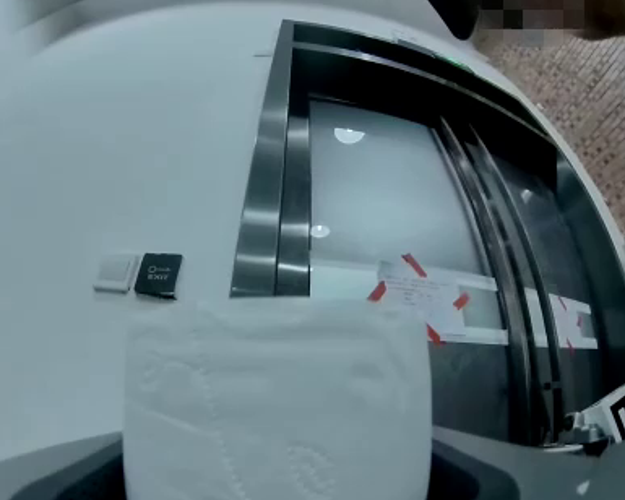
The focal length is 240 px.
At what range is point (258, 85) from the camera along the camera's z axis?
85.6 cm

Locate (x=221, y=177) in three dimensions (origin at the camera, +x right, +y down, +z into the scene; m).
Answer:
(-0.215, -0.183, 0.579)

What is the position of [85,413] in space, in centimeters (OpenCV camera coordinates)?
(-40.7, 27.6, 25.9)

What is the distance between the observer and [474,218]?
0.98 meters

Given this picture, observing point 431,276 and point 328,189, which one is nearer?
point 431,276

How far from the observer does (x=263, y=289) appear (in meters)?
0.41

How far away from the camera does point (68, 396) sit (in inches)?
10.36

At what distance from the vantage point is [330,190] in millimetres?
880

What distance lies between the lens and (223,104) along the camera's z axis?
0.76 m

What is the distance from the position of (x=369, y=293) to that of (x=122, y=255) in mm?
634

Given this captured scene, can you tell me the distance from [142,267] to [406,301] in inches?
27.40

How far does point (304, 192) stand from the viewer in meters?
0.84

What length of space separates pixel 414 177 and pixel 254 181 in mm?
744

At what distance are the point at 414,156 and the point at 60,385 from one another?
4.660ft

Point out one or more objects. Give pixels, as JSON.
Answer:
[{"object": "roll", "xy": [281, 486]}]

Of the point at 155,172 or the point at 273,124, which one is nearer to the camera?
the point at 155,172

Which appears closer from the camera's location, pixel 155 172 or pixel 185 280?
pixel 185 280

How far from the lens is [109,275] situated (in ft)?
1.31
